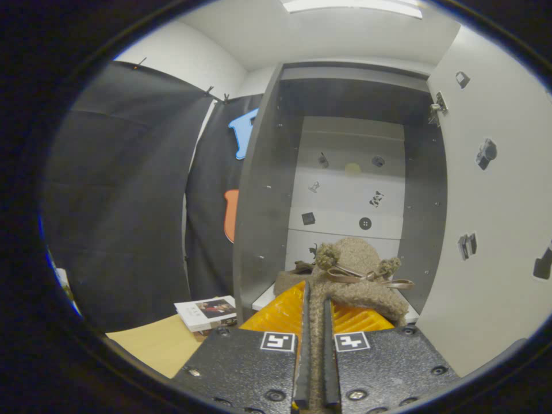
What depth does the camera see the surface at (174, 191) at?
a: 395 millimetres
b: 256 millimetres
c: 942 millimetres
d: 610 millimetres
c
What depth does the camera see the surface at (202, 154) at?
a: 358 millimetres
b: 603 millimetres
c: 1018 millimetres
c
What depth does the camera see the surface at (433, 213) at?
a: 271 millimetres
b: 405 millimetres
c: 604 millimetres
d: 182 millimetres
a
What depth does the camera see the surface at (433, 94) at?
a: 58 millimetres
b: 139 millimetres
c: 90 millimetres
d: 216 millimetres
d
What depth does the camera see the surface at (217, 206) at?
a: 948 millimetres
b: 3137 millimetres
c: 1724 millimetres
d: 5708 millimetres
a
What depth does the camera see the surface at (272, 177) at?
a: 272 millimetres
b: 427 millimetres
b
